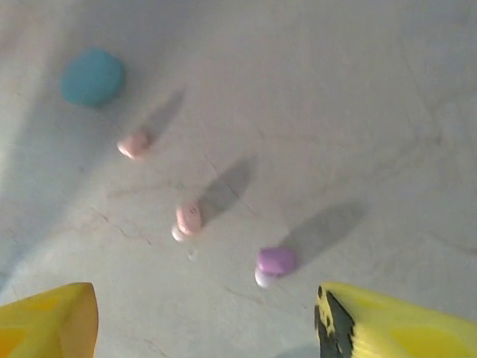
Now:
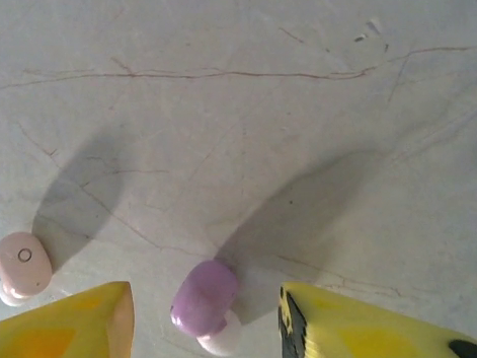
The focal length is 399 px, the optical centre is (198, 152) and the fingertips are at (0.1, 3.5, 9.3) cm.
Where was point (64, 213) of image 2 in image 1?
[214, 197]
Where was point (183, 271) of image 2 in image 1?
[268, 232]
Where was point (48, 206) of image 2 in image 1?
[207, 193]
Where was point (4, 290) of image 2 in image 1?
[179, 228]
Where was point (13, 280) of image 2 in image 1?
[186, 222]
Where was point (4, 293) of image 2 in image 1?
[177, 231]
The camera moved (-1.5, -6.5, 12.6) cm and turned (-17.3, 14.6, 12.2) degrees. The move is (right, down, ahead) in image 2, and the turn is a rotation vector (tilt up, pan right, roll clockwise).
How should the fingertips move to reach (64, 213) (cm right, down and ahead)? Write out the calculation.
In image 1: (214, 197)
Lens distortion: small
Without the rotation = (214, 197) rotated by (17.3, -14.6, -12.2) degrees = (107, 82)
Disparity in y = 82 - 213 = -131 px
Pixels from centre = 82 - 152 = -70 px
Depth = (focal length * move down - pixels from centre * move ahead) / disparity = (399 * (-6.5) - (-70) * 12.6) / (-131) = (-2593.5 - (-882)) / (-131) = -1711.5 / (-131) = 13.1 cm
Right of the camera = (x - centre x) * depth / focal length = (64 - 198) * 13.1 / 399 = -4.4 cm
Down from the camera = (y - centre y) * depth / focal length = (213 - 152) * 13.1 / 399 = 2.0 cm
From the fingertips = (right, down, depth) - fingertips = (-4.4, 2.0, 13.1) - (0.1, 3.5, 9.3) = (-4.5, -1.5, 3.8) cm
Between the fingers? no
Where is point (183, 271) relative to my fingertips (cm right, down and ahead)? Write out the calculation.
In image 1: (268, 232)
Lens distortion: small
Without the rotation = (268, 232) rotated by (17.3, -14.6, -12.2) degrees = (167, 105)
Disparity in y = 105 - 271 = -166 px
Pixels from centre = 105 - 152 = -47 px
Depth = (focal length * move down - pixels from centre * move ahead) / disparity = (399 * (-6.5) - (-47) * 12.6) / (-166) = (-2593.5 - (-592.2)) / (-166) = -2001.3 / (-166) = 12.1 cm
Right of the camera = (x - centre x) * depth / focal length = (183 - 198) * 12.1 / 399 = -0.5 cm
Down from the camera = (y - centre y) * depth / focal length = (271 - 152) * 12.1 / 399 = 3.6 cm
From the fingertips = (right, down, depth) - fingertips = (-0.5, 3.6, 12.1) - (0.1, 3.5, 9.3) = (-0.6, 0.1, 2.8) cm
Between the fingers? no
